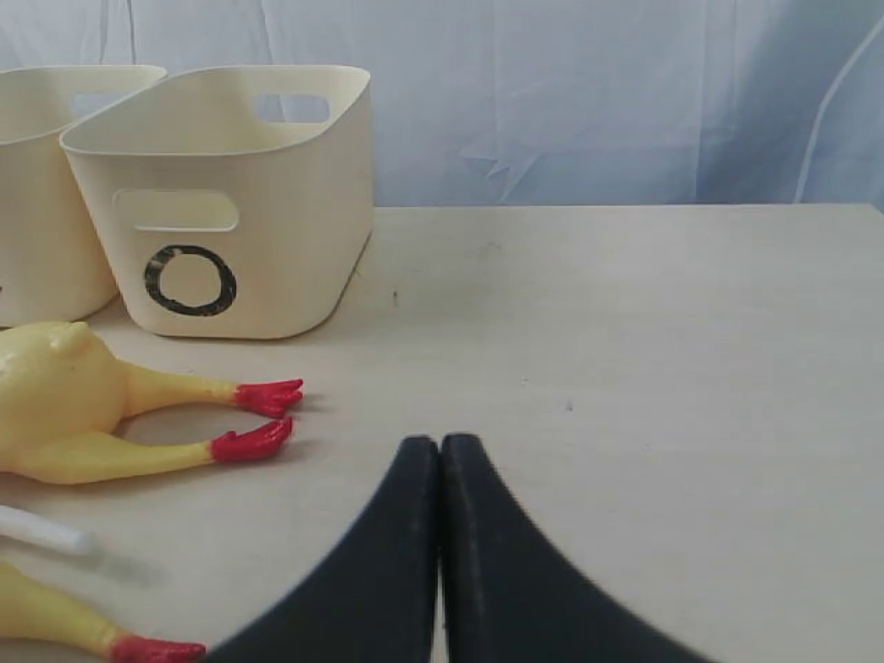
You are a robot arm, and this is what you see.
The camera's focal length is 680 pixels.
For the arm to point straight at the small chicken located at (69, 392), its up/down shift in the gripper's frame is 4 inches down.
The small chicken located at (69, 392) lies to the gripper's left.
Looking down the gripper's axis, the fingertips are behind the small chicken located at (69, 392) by 9 inches.
